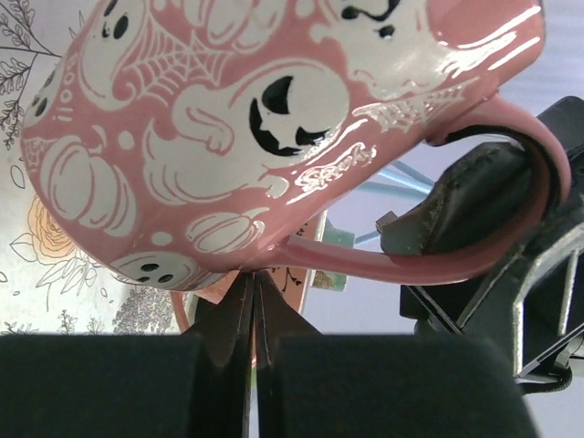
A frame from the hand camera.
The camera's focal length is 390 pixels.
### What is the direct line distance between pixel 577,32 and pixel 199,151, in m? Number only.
0.687

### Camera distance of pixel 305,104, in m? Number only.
0.083

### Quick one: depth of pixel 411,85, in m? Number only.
0.084

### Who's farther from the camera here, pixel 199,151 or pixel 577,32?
pixel 577,32

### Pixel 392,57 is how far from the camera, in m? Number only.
0.079

